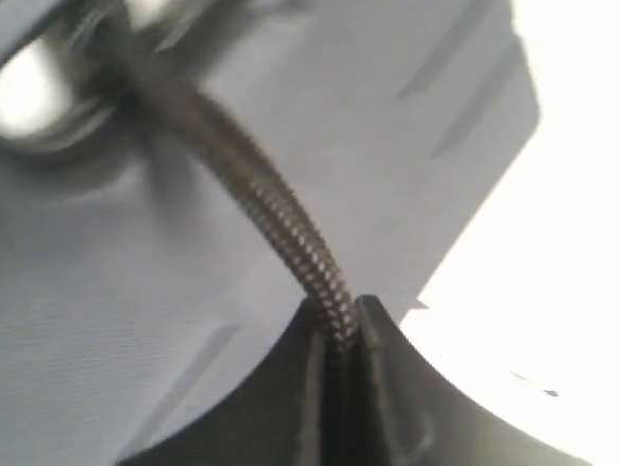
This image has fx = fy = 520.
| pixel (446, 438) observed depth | 63 mm |
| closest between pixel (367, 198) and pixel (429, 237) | pixel (367, 198) |
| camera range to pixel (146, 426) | 193 mm |
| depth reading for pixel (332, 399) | 98 mm |
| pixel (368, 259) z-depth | 246 mm |
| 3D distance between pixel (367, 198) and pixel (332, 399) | 145 mm |
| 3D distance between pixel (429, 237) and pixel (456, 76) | 81 mm |
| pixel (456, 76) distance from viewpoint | 248 mm |
